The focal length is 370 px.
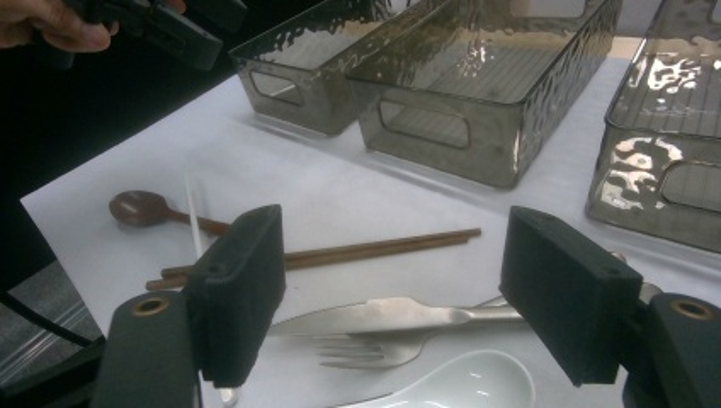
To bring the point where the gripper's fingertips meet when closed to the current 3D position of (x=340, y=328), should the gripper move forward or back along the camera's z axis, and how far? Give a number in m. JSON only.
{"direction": "forward", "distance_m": 0.104}

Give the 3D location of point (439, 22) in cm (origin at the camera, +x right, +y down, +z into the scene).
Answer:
(8.6, -19.6, 39.7)

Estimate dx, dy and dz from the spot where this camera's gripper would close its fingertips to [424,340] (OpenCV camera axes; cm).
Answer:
(2.8, 7.3, 10.2)

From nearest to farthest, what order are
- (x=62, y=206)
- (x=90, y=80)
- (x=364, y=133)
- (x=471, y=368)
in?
(x=471, y=368)
(x=364, y=133)
(x=62, y=206)
(x=90, y=80)

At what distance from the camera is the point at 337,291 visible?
0.834 feet

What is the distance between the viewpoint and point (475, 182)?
299mm

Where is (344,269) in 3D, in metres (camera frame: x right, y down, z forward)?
(-0.011, 0.047, 0.266)

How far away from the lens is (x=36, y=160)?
1.004m

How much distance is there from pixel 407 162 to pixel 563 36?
254 millimetres

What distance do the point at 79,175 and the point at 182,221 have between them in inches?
8.82

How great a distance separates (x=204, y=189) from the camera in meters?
0.378

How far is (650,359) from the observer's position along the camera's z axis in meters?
0.062

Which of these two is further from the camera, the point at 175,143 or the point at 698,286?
the point at 175,143

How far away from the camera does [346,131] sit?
0.395 meters

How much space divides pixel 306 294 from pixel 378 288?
0.050m

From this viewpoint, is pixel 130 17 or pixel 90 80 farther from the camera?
pixel 90 80

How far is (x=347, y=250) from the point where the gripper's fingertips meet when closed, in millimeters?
164

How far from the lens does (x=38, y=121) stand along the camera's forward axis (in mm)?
966

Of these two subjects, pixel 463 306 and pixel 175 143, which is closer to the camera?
pixel 463 306

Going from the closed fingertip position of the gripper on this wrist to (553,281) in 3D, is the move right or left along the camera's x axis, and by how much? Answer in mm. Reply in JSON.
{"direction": "right", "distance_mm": 33}

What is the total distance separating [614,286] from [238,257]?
70 millimetres

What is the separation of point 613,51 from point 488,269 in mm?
316

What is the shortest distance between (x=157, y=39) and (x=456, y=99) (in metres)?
0.198

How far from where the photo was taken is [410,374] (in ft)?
0.669

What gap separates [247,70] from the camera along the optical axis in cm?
41.8

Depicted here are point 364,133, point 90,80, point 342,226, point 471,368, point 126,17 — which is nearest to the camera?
point 471,368

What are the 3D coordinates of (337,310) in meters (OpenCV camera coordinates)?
(-0.014, 0.064, 0.222)
